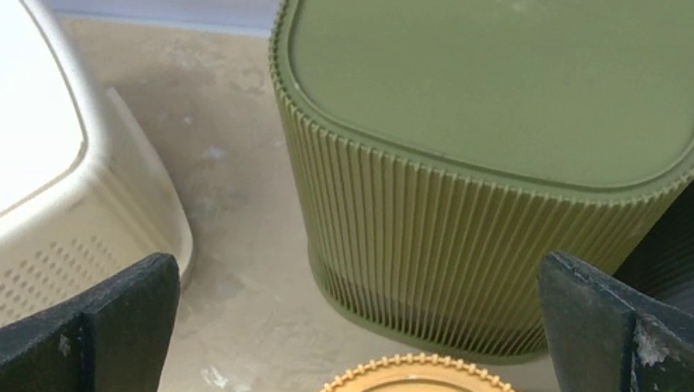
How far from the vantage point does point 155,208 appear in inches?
17.46

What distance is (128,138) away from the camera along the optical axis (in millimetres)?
406

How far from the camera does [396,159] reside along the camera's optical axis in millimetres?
245

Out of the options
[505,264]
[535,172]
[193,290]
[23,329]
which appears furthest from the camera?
[193,290]

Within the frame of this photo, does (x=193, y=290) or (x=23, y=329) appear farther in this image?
(x=193, y=290)

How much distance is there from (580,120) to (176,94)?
46.9cm

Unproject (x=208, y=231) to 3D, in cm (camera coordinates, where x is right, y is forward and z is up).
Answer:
(-12.7, 56.3, -3.2)

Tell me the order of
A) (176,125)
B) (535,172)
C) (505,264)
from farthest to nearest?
(176,125) → (505,264) → (535,172)

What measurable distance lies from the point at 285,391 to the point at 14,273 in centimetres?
22.7

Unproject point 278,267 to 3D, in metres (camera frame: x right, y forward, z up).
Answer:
(-0.060, 0.544, -0.064)

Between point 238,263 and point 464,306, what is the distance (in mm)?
242

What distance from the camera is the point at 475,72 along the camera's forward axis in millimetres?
258

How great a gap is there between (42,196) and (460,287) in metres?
0.26

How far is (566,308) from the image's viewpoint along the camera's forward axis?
0.420 ft

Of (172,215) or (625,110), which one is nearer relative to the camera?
(625,110)

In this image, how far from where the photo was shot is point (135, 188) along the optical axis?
410 millimetres

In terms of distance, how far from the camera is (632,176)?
0.777ft

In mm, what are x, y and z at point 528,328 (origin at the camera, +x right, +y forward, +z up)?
(120, 396, -87)

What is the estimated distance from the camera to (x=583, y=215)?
242 mm

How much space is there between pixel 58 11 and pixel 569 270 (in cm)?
69.8

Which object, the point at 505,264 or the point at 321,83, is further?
the point at 505,264

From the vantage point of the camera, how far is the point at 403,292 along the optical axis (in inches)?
15.35

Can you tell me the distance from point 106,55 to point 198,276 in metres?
0.27
